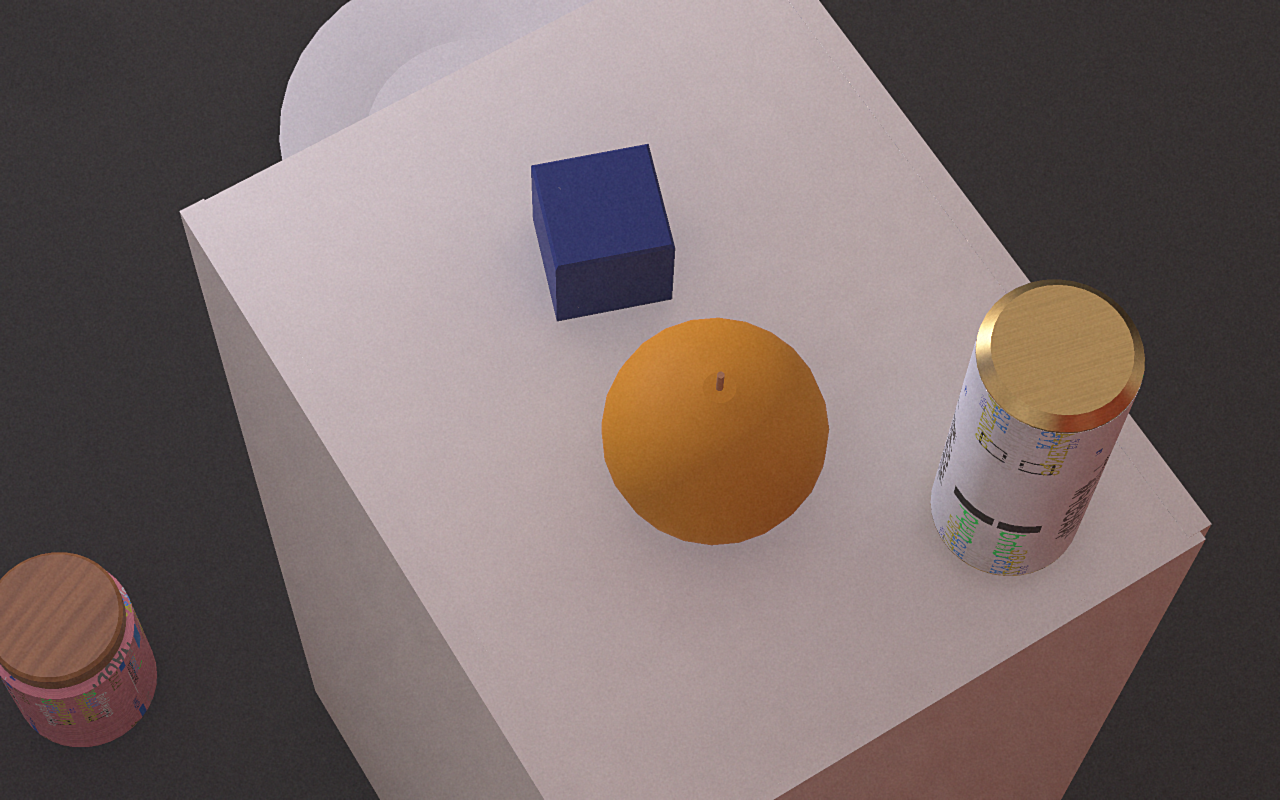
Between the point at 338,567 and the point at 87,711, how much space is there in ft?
1.250

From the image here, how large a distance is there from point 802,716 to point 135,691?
63.7cm

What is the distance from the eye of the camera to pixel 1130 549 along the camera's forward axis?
0.982 metres

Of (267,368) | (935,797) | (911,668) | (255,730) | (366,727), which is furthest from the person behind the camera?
(255,730)

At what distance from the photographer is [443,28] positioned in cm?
171.5

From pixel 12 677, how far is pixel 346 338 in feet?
1.693

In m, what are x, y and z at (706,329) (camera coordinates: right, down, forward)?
(0.023, -0.024, 0.942)

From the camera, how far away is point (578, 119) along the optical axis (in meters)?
1.050

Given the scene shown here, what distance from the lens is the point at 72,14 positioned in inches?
67.81

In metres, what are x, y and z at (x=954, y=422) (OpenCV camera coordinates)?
(0.104, 0.007, 0.918)

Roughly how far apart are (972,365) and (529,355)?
0.197 m

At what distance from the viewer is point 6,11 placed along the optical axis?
1722mm

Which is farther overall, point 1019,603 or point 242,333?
point 242,333

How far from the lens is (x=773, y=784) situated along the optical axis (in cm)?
94.4

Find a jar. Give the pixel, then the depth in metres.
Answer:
(73, 650), 1.435 metres

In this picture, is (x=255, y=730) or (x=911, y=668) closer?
(x=911, y=668)

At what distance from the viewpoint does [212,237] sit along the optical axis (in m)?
1.026

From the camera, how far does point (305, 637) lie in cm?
143.6
